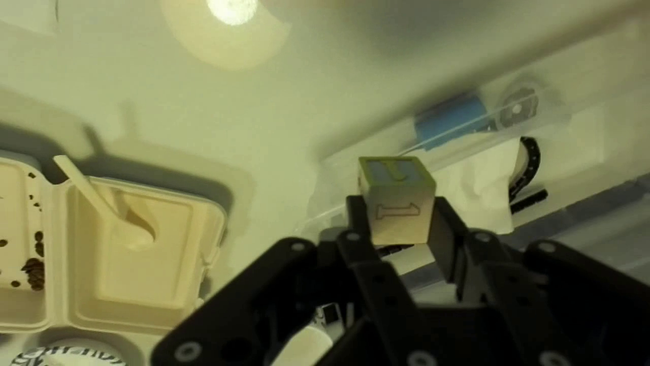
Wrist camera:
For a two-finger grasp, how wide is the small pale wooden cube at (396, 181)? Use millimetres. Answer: About 29 millimetres
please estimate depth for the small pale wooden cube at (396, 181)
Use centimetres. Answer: About 15.4 centimetres
